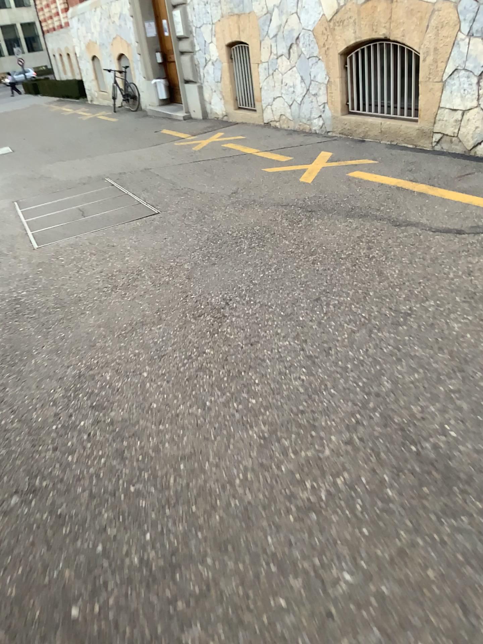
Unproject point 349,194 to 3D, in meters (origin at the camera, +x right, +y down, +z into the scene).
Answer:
(0.94, -1.04, 4.59)

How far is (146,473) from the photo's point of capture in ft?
6.44

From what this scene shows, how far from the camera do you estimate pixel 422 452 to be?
1.81 meters

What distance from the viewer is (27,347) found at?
3.08m

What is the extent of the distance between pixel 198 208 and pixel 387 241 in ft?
6.72

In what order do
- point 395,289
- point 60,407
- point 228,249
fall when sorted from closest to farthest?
point 60,407 < point 395,289 < point 228,249

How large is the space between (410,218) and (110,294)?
7.08 ft

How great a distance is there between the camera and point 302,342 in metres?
2.60

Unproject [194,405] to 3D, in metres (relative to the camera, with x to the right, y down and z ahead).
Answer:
(-0.20, 0.39, 2.28)

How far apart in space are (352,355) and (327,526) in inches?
37.8

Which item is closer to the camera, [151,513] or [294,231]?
[151,513]

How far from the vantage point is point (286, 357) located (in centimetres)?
250

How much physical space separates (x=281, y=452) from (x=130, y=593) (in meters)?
0.68

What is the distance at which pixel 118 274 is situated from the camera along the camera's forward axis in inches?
152

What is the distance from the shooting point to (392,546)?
4.98ft

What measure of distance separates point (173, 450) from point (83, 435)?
445 millimetres

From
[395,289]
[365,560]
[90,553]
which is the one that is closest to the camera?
[365,560]

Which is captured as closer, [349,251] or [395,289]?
[395,289]

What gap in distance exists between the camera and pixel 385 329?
101 inches

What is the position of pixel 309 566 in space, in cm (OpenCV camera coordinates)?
(20, 71, 151)

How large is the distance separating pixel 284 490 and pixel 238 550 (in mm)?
261

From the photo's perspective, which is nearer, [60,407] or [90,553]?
[90,553]

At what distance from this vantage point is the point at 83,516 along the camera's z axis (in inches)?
72.0
